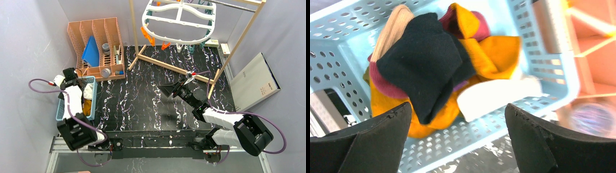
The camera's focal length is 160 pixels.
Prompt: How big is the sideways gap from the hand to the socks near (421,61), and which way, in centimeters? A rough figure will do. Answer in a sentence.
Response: The left-right offset of the socks near (421,61) with respect to the end effector is 4 cm to the left.

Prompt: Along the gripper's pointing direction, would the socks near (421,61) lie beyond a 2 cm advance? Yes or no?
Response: Yes.

